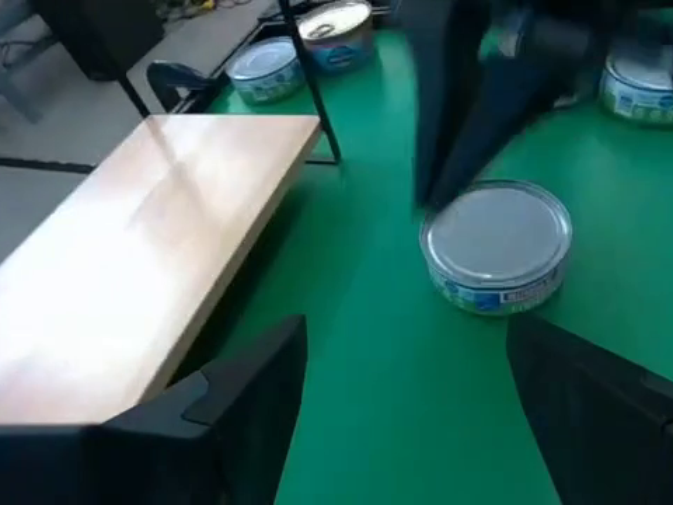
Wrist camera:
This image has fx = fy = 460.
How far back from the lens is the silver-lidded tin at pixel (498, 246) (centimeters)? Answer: Around 22.5 cm.
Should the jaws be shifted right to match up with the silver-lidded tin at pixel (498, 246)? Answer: Yep.
